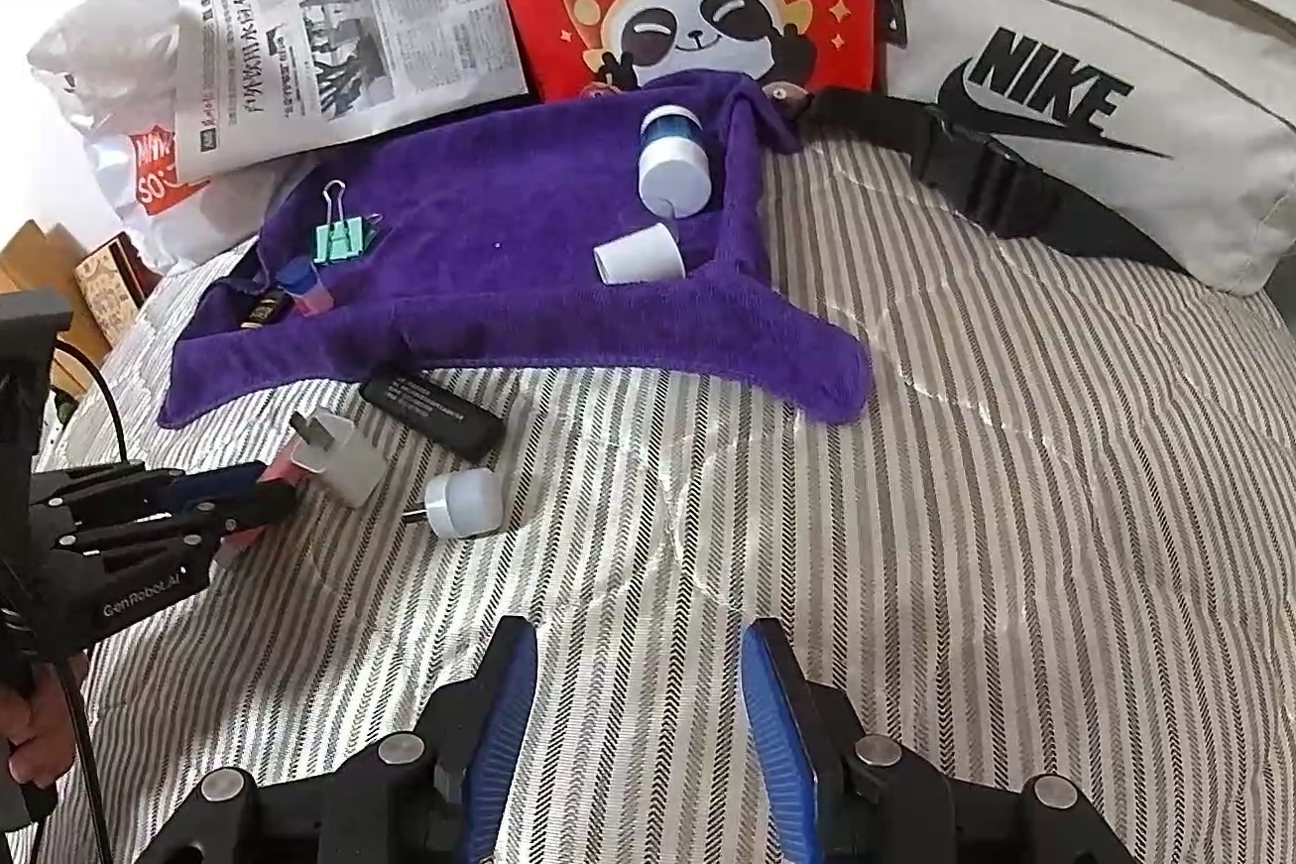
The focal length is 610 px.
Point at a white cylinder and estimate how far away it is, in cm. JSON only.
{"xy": [640, 258], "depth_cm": 23.7}
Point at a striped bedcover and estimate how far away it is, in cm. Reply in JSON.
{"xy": [1086, 545], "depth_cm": 16.3}
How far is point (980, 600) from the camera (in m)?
0.16
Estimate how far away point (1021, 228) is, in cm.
24.3
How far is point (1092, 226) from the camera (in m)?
0.23
